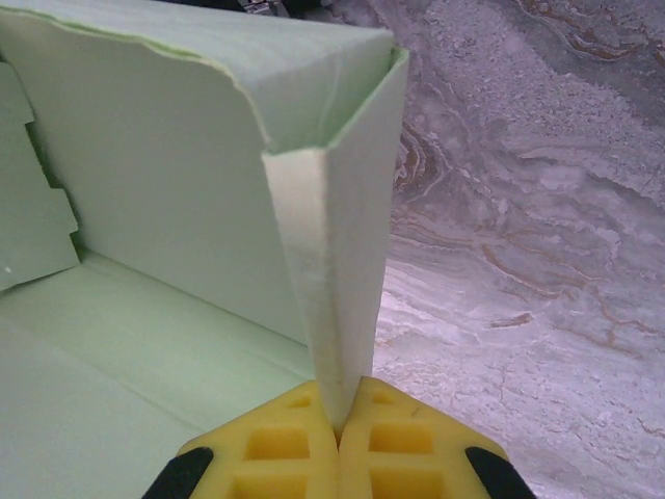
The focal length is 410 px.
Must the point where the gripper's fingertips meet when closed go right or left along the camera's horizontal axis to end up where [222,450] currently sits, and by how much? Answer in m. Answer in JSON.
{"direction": "left", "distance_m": 0.019}

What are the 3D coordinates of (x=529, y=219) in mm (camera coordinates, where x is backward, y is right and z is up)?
(-249, 121, 19)

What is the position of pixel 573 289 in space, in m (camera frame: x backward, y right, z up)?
(-0.239, 0.142, -0.023)

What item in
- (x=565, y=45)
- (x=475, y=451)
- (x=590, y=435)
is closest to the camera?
(x=475, y=451)

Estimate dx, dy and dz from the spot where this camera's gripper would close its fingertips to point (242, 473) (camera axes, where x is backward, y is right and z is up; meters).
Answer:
(0.035, -0.014, 0.003)

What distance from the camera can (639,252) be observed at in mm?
230

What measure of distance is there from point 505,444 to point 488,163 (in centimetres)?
17.4

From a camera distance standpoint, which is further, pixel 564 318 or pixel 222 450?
pixel 564 318

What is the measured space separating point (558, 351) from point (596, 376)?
2.3cm

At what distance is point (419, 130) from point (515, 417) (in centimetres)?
19.2

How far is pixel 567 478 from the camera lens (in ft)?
0.758

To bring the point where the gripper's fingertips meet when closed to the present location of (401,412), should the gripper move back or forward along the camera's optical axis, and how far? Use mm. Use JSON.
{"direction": "back", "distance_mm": 19}

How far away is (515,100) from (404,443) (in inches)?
9.81

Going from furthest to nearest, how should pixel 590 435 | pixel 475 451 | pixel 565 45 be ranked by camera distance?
pixel 565 45 → pixel 590 435 → pixel 475 451

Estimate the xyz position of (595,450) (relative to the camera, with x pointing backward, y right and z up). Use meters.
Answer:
(-0.228, 0.149, -0.114)

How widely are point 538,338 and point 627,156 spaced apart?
0.119 meters

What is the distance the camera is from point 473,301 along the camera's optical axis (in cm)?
25.6

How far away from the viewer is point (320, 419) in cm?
7.3

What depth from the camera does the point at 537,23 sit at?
0.257m

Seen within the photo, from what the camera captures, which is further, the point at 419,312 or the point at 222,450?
the point at 419,312

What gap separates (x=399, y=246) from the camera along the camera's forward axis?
0.273 meters

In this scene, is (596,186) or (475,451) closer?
(475,451)

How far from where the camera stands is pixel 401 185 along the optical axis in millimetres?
276

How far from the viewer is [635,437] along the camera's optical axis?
22.3 cm

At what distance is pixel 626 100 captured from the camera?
23.8cm

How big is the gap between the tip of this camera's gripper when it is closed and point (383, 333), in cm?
18.2

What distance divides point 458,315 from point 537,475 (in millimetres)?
102
